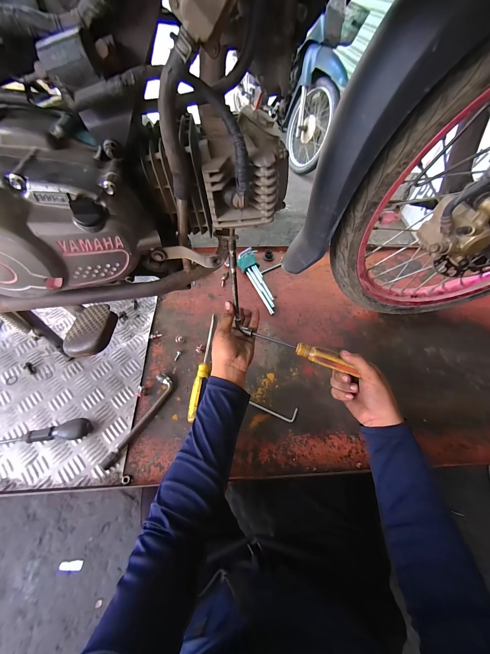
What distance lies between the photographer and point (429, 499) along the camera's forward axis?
30.9 centimetres

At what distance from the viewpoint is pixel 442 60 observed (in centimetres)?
21.6

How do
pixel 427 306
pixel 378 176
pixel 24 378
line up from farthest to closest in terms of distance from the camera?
1. pixel 427 306
2. pixel 24 378
3. pixel 378 176

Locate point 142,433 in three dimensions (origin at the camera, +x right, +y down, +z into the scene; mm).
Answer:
(-191, 199, 447)

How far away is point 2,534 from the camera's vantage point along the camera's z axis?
68.4 centimetres

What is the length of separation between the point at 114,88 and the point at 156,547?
1.516 ft

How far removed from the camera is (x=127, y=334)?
22.26 inches

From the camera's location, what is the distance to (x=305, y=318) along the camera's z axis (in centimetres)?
60.1

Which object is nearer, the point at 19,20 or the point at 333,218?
the point at 19,20

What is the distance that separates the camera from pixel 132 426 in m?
0.453

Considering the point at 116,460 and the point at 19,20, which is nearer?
the point at 19,20

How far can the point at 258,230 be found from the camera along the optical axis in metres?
1.407

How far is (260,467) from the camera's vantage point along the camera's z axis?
42.0 cm

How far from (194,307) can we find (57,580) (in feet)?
2.637

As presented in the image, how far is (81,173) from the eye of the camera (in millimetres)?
249

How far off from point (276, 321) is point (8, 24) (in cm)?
53.2

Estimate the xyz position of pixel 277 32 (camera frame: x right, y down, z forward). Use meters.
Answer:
(0.031, -0.278, 0.227)

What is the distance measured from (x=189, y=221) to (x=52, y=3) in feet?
0.643

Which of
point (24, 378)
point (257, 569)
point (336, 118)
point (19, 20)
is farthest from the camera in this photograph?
point (24, 378)

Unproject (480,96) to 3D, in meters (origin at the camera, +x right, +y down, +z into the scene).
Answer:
(0.252, -0.247, 0.257)

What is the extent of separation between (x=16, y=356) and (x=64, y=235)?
45.2cm

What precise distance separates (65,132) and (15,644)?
3.521 ft

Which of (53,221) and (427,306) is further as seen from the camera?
(427,306)
